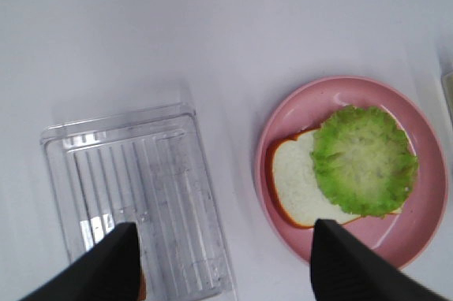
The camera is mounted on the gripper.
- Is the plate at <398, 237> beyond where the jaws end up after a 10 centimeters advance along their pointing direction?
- yes
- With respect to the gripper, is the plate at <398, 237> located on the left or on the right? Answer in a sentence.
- Measured against the claw, the plate at <398, 237> lies right.
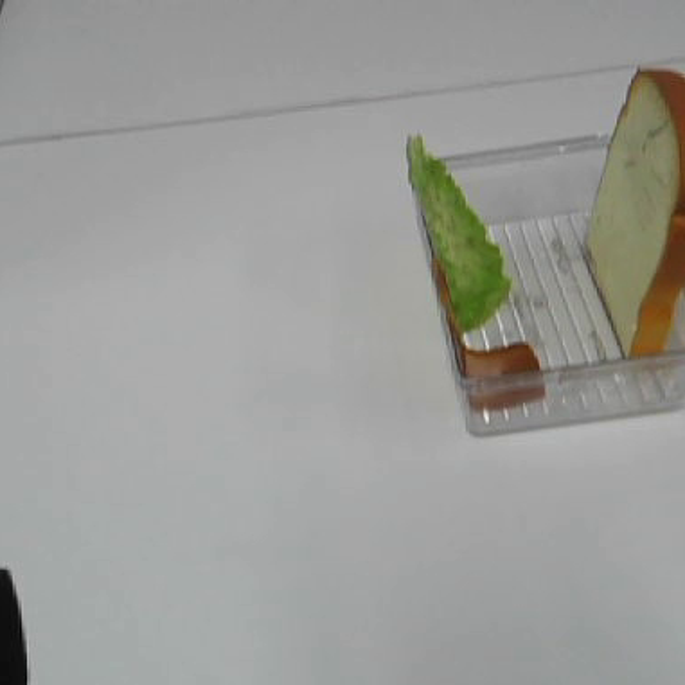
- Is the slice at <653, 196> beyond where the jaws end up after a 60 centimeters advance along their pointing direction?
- no
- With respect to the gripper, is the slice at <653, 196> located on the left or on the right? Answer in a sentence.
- Measured against the claw, the slice at <653, 196> lies right.
